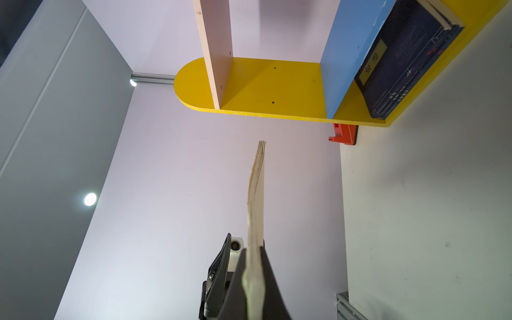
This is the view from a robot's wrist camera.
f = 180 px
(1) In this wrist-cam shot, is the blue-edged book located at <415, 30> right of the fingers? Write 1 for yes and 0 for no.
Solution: 1
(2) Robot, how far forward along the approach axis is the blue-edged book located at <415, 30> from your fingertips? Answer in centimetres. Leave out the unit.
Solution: 29.7
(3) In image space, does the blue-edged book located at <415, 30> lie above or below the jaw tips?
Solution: above
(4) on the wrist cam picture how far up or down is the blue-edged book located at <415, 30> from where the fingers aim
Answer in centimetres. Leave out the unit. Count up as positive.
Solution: 13.1
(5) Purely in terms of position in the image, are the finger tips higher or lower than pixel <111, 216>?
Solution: lower
